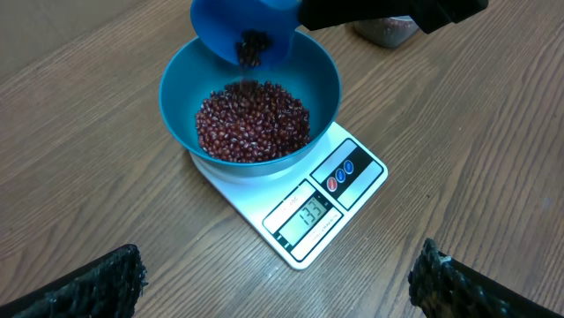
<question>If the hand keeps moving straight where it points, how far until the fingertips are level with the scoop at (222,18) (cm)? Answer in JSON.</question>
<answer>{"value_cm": 19}</answer>
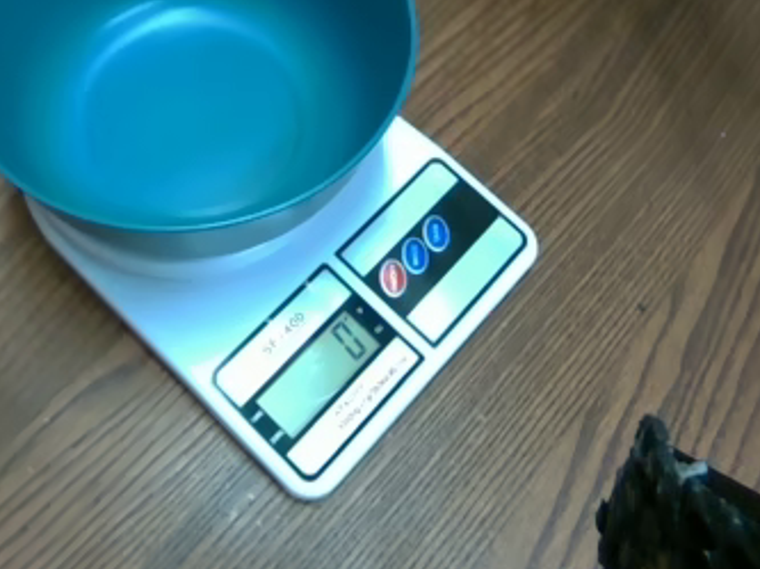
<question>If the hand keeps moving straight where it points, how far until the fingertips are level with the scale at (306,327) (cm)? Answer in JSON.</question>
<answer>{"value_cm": 18}</answer>
